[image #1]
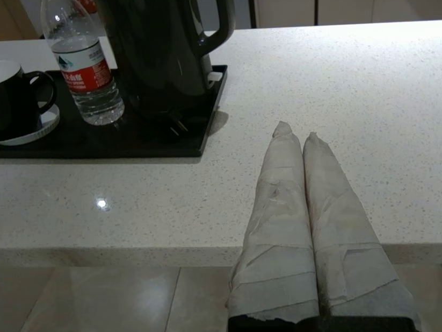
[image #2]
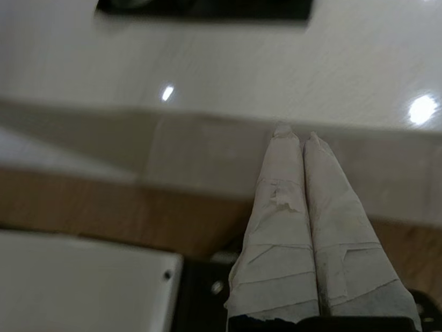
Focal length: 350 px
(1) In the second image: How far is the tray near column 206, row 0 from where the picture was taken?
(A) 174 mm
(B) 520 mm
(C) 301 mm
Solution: B
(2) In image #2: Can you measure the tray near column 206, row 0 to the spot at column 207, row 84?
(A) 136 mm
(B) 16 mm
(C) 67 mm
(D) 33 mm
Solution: A
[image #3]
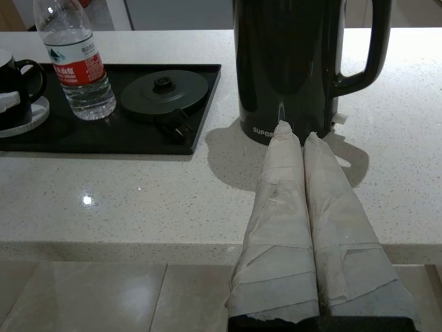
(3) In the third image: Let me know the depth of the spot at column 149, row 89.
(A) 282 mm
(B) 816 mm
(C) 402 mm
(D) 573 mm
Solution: D
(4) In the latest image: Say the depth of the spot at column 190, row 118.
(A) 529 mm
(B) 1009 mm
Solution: A
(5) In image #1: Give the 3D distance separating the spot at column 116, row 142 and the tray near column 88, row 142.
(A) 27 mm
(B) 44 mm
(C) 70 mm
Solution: B
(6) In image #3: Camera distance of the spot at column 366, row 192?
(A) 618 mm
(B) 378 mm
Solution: B
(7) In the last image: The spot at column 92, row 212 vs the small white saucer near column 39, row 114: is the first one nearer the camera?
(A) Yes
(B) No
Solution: A
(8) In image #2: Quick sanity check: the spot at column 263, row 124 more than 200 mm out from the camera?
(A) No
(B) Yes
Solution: B
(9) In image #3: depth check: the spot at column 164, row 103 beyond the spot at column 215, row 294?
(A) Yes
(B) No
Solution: B
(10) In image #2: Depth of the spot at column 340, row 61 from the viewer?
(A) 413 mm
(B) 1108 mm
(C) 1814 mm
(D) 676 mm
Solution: A
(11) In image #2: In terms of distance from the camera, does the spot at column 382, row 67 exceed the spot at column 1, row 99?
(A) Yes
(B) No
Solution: B
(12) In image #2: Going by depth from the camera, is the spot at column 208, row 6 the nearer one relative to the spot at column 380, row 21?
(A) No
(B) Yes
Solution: A
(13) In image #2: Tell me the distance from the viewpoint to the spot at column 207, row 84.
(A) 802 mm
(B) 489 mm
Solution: B
